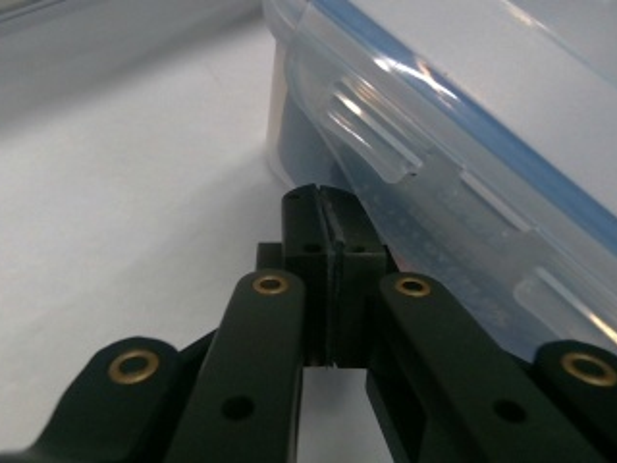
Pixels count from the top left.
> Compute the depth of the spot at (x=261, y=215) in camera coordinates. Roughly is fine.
12 centimetres
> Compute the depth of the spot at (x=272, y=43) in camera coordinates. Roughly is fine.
15 centimetres
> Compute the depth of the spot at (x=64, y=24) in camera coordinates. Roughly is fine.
14 centimetres
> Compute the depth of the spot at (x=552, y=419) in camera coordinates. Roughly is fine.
5 centimetres
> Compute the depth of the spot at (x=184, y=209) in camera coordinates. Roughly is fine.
12 centimetres
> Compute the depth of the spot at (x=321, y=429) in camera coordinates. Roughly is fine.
11 centimetres
